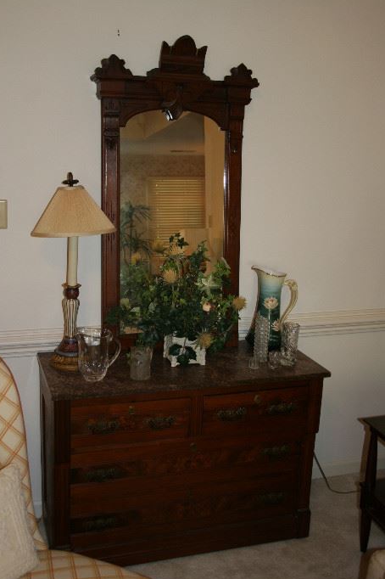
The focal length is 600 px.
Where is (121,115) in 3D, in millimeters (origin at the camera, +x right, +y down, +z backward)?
(-274, -672, -2322)

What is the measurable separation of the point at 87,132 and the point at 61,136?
10 cm

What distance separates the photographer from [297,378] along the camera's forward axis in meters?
2.33

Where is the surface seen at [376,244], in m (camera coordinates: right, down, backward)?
(0.88, -0.22, -2.89)

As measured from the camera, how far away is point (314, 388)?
94.1 inches

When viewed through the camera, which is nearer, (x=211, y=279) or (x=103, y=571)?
(x=103, y=571)

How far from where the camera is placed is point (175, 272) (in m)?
2.28

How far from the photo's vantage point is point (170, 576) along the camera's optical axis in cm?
229

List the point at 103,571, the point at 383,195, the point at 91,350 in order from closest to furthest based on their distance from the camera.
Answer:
the point at 103,571 → the point at 91,350 → the point at 383,195

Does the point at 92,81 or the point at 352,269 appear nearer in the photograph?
the point at 92,81

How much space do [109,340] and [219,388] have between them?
0.45 meters

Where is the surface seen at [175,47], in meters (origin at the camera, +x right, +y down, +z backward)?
(-0.07, -0.93, -2.31)

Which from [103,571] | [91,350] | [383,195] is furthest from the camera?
[383,195]

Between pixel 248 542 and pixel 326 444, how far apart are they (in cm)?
75

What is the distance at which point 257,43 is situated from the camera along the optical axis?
2.51 metres

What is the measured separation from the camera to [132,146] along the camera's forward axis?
93.2 inches

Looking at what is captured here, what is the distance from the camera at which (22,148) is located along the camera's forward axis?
228 centimetres

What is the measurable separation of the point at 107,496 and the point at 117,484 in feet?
0.19

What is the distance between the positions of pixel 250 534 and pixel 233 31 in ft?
6.77

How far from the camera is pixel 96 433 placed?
2149 millimetres

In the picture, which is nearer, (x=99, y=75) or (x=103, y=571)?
(x=103, y=571)

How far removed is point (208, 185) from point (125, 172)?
35cm

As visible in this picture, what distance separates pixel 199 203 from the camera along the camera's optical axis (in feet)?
8.14
